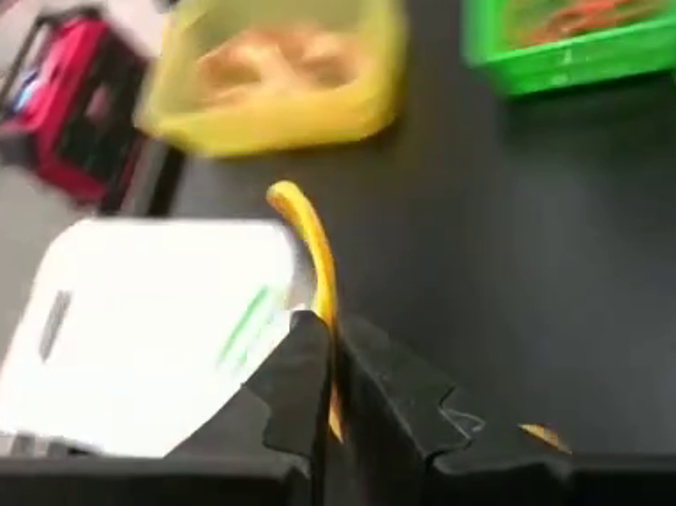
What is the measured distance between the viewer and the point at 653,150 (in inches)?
12.96

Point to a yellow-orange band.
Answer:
(322, 260)

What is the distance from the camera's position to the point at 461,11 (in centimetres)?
41.9

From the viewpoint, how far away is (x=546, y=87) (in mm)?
359

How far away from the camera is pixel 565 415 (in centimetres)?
29.8

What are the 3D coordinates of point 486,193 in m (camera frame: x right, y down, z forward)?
(0.089, -0.037, 0.359)

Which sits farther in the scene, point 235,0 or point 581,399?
point 235,0

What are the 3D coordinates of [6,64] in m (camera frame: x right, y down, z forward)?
(-1.491, -0.849, 2.396)

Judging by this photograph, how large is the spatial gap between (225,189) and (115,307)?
0.124 metres

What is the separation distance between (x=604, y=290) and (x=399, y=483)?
0.910 feet

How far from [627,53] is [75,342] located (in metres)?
0.390

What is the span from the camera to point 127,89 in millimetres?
1690

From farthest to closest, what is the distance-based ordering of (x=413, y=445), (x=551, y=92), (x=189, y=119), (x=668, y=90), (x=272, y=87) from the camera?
(x=272, y=87) > (x=189, y=119) > (x=551, y=92) > (x=668, y=90) > (x=413, y=445)

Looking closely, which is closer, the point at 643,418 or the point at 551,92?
the point at 643,418

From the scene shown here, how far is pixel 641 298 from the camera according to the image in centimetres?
30.5

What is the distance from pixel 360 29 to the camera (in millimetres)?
444

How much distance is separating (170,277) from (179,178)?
11.0 cm

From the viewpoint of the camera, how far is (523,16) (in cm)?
37.8
